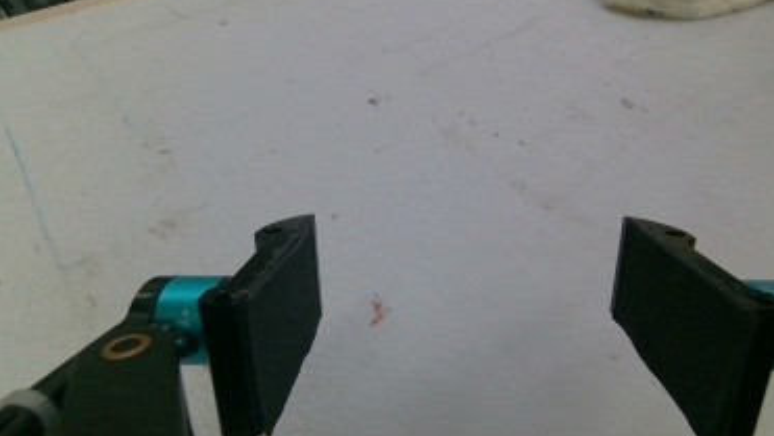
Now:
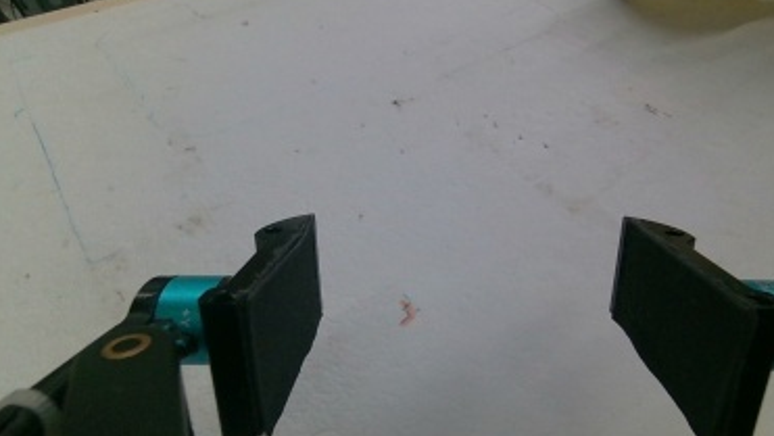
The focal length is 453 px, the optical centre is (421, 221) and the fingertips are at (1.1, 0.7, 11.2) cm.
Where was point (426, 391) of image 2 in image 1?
[395, 391]
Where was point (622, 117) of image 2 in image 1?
[598, 113]
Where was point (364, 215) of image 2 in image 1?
[337, 216]
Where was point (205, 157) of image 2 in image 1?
[180, 159]
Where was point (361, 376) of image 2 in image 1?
[330, 377]
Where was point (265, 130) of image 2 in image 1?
[241, 131]
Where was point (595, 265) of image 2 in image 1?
[568, 263]
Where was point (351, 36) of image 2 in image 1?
[330, 34]
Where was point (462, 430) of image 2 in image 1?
[430, 430]
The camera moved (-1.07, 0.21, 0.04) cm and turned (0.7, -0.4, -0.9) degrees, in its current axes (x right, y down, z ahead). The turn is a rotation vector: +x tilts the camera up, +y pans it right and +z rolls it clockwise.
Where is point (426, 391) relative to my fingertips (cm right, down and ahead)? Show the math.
Match in image 1: (395, 391)
Lens distortion: small
Without the rotation = (395, 391) rotated by (-0.7, 0.4, 0.9) degrees = (395, 397)
Shift in x = 395 - 426 = -31 px
Pixels from centre = 395 - 421 = -26 px
Depth = (focal length * move right - pixels from centre * move ahead) / shift = (453 * (-1.07) - (-26) * 0.04) / (-31) = (-484.71 - (-1.04)) / (-31) = -483.67 / (-31) = 15.6 cm
Right of the camera = (x - centre x) * depth / focal length = (426 - 421) * 15.6 / 453 = 0.2 cm
Down from the camera = (y - centre y) * depth / focal length = (391 - 221) * 15.6 / 453 = 5.9 cm
Offset = (right, down, depth) - fingertips = (0.2, 5.9, 15.6) - (1.1, 0.7, 11.2) = (-0.9, 5.2, 4.4) cm
Between the fingers? no
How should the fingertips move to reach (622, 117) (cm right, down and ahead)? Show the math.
Match in image 1: (598, 113)
Lens distortion: small
Without the rotation = (598, 113) rotated by (-0.7, 0.4, 0.9) degrees = (603, 121)
Shift in x = 603 - 622 = -19 px
Pixels from centre = 603 - 421 = 182 px
Depth = (focal length * move right - pixels from centre * move ahead) / shift = (453 * (-1.07) - 182 * 0.04) / (-19) = (-484.71 - 7.28) / (-19) = -491.99 / (-19) = 25.9 cm
Right of the camera = (x - centre x) * depth / focal length = (622 - 421) * 25.9 / 453 = 11.5 cm
Down from the camera = (y - centre y) * depth / focal length = (117 - 221) * 25.9 / 453 = -5.9 cm
Offset = (right, down, depth) - fingertips = (11.5, -5.9, 25.9) - (1.1, 0.7, 11.2) = (10.4, -6.6, 14.7) cm
Between the fingers? no
